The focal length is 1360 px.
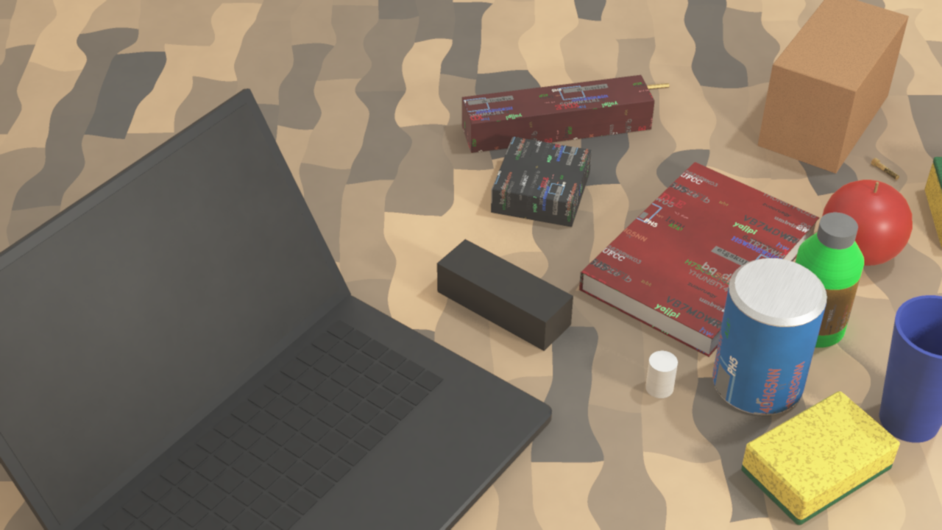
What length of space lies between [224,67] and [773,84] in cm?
56.9

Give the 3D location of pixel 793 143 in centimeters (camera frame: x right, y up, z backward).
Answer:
(31.3, 11.7, -131.7)

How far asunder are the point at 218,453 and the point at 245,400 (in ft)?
0.185

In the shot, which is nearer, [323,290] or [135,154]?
[323,290]

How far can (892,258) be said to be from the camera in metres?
1.193

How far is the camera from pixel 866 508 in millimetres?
1023

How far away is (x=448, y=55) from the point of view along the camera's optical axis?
1.455 meters

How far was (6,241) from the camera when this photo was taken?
123.8 cm

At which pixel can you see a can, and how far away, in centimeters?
(768,336), 102.4 centimeters

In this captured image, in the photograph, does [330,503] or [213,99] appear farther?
[213,99]

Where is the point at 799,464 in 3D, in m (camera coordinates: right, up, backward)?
(0.245, -0.149, -1.013)

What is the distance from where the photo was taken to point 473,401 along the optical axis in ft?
3.555

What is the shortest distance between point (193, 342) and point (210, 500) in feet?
0.417

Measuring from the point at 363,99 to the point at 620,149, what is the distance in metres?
0.269

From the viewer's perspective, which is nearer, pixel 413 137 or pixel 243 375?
pixel 243 375

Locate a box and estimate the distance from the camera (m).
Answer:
(541, 181), 1.256 m

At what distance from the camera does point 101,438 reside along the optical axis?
1006mm

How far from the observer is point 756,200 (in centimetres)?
124.8

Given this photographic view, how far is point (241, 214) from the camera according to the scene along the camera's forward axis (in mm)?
1091
